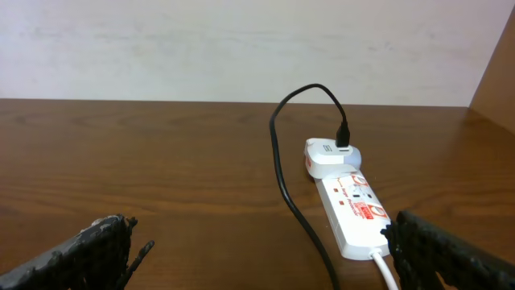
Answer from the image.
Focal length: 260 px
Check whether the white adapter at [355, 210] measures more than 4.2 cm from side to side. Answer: Yep.
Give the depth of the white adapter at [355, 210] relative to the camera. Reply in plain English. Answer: The estimated depth of the white adapter at [355, 210] from the camera is 29.1 cm.
